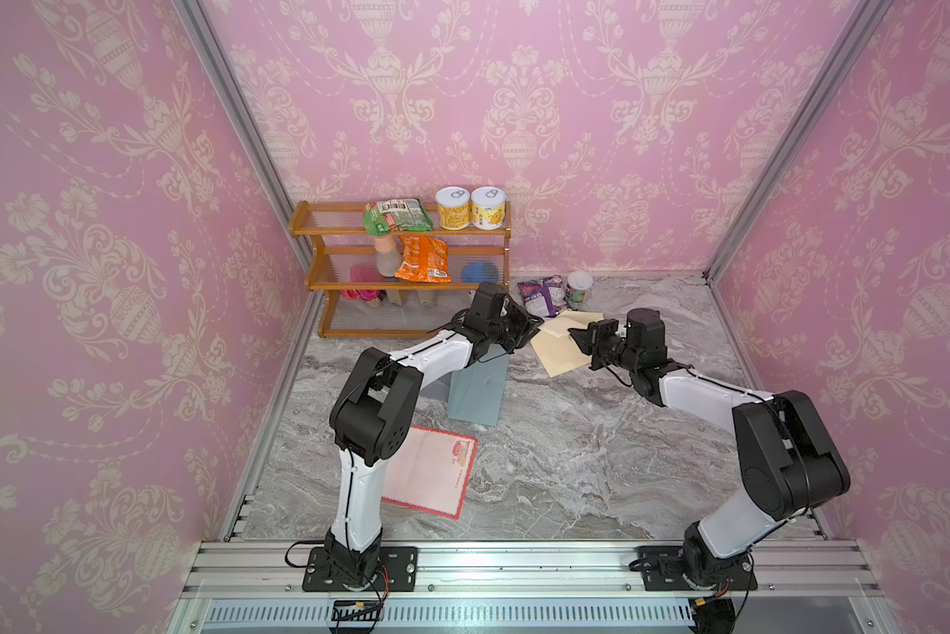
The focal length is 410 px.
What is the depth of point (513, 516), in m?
0.814
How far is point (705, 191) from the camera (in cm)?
104.0
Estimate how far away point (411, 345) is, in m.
1.071
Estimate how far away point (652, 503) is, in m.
0.829
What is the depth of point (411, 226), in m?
0.891
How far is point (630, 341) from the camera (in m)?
0.756
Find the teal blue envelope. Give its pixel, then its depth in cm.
(476, 394), 97.7 cm
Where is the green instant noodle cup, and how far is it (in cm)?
(579, 282), 112.1 cm
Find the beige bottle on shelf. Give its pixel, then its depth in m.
(389, 258), 0.986 m
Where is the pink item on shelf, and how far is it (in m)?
(359, 273), 1.053 m
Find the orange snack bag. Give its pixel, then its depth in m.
(424, 259), 0.999 m
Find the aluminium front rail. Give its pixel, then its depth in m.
(593, 571), 0.769 m
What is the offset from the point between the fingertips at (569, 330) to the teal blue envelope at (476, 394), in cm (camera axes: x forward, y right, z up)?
5.7, -20.9, -15.5
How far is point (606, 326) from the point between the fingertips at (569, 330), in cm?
10.7
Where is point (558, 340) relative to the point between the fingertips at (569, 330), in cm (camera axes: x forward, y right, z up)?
14.5, -0.2, -3.3
